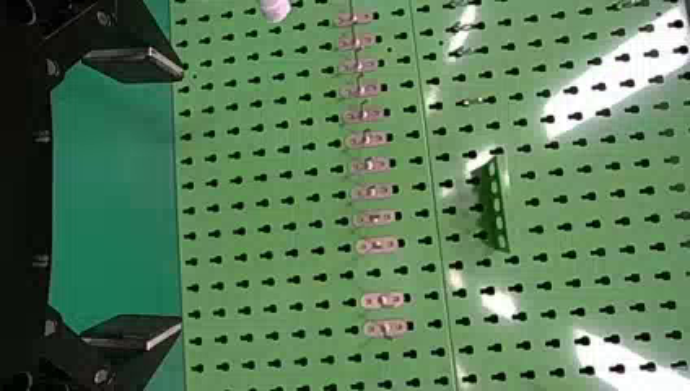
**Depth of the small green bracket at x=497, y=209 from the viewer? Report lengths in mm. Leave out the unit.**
605

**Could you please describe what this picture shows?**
A black gripper at the left edge faces a green pegboard full of keyhole-shaped slots, with a column of small pink pieces attached to it and a green bracket sticking out.

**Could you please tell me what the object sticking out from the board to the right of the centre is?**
It is a narrow green bracket with holes along it.

